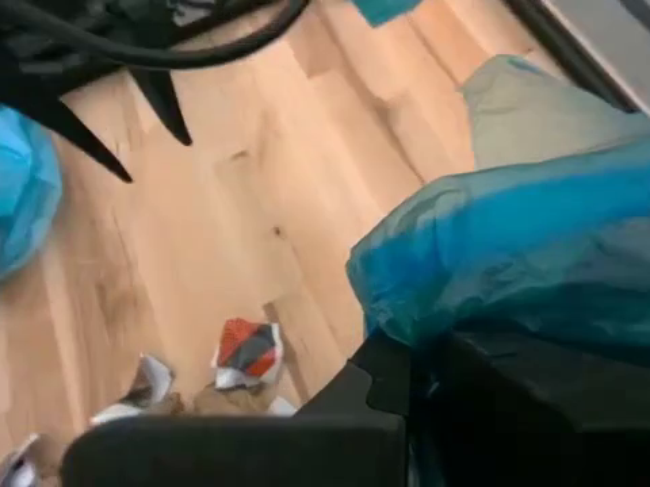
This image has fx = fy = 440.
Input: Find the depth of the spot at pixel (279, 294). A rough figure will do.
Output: Approximately 15 in.
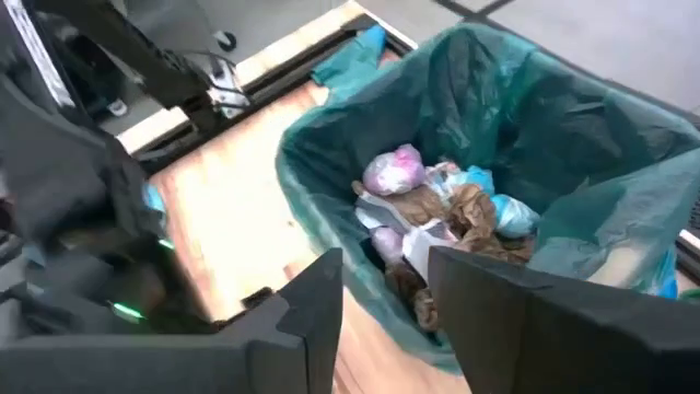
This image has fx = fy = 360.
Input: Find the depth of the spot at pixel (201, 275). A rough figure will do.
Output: Approximately 20 in.
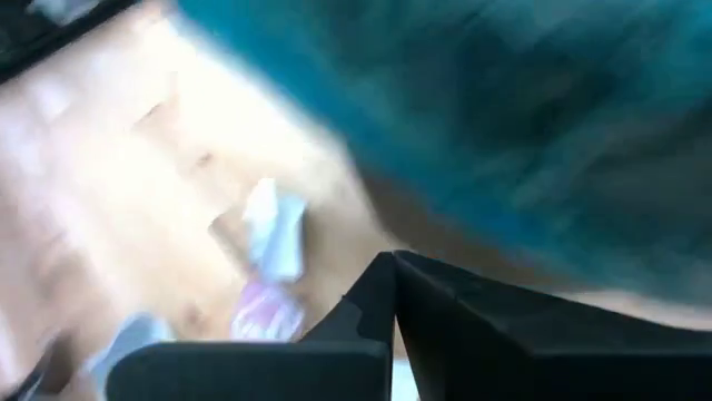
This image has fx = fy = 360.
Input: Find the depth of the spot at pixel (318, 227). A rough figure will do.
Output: Approximately 12 in.
